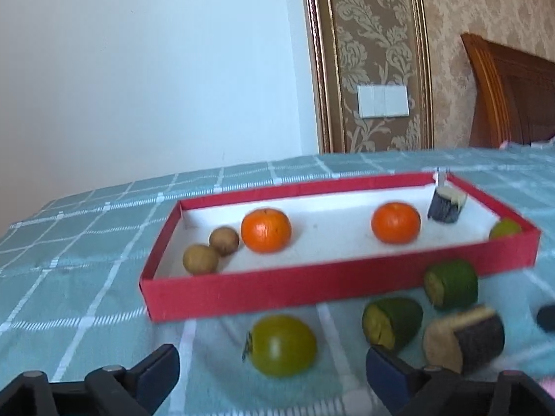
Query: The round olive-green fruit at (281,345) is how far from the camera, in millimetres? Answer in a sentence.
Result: The range from the camera to the round olive-green fruit at (281,345) is 179 millimetres.
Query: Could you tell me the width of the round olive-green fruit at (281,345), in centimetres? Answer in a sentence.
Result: The real-world width of the round olive-green fruit at (281,345) is close to 3.5 centimetres.
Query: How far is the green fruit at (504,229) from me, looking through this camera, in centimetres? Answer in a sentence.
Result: Looking through the camera, the green fruit at (504,229) is about 26.3 centimetres away.
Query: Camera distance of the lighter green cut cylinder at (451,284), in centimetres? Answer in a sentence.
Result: The lighter green cut cylinder at (451,284) appears at a camera distance of 21.4 centimetres.
